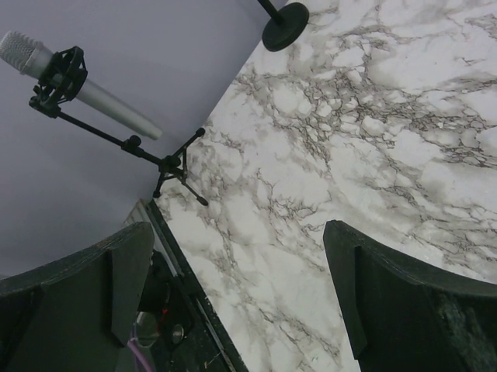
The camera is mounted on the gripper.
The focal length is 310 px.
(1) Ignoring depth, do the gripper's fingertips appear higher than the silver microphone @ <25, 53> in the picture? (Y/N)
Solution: N
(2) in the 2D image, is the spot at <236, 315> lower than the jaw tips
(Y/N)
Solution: Y
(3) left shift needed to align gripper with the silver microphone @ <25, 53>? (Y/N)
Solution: Y
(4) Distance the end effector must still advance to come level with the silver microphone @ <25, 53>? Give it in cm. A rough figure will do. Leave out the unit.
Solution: 29
